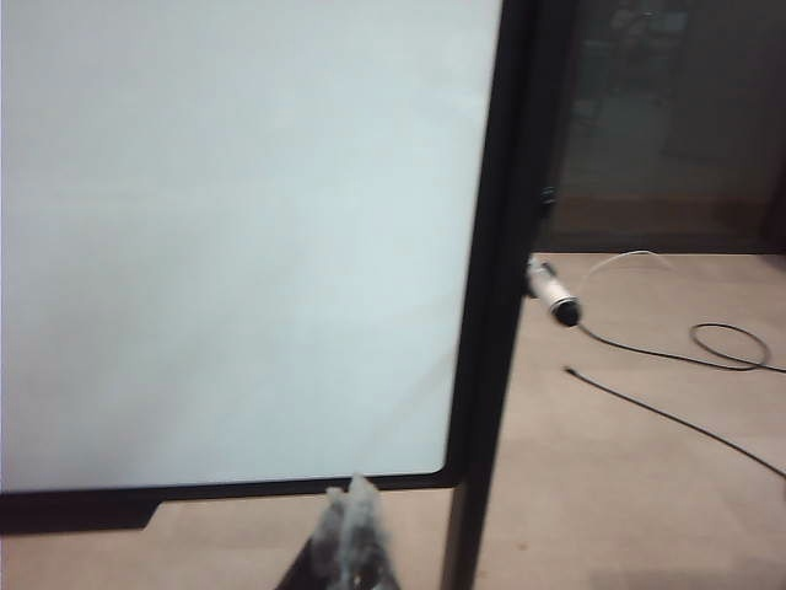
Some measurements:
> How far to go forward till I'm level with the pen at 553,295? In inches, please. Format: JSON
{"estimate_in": 8.3}
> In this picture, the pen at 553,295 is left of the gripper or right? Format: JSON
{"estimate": "right"}
